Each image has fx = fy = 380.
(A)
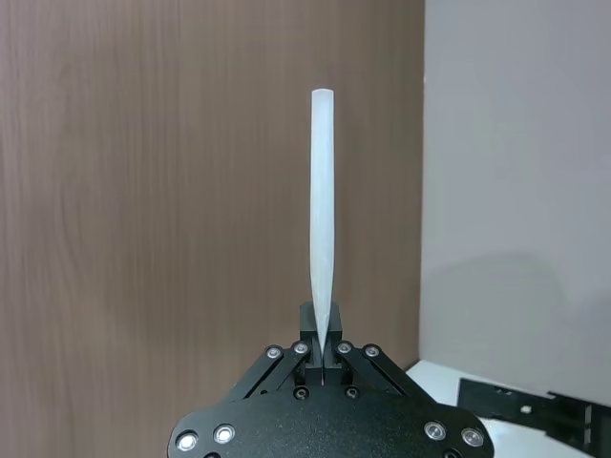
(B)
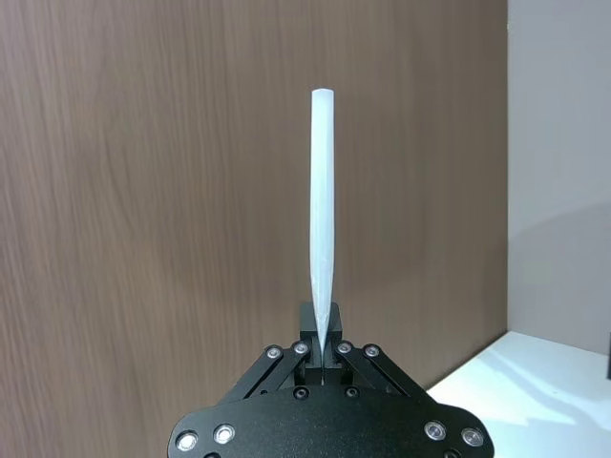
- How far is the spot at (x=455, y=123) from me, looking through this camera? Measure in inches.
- That's 23.1 in.
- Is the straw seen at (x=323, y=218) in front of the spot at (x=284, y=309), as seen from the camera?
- Yes
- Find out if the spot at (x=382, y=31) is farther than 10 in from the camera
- Yes
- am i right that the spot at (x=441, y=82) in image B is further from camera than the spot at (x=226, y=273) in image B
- Yes
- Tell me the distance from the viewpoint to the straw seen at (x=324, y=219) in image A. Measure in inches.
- 6.8 in, roughly.
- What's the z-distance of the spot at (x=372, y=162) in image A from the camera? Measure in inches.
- 25.4 in from the camera.
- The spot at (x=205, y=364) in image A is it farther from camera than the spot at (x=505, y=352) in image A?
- No
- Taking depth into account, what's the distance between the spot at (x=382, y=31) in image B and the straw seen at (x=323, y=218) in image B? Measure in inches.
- About 15.2 in, straight-line.
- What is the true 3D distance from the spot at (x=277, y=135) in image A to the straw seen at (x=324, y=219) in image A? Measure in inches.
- Close to 12.6 in.
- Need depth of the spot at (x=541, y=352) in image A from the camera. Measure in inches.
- It's roughly 25.4 in from the lens.
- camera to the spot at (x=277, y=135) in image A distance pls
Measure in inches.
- Maybe 18.5 in.
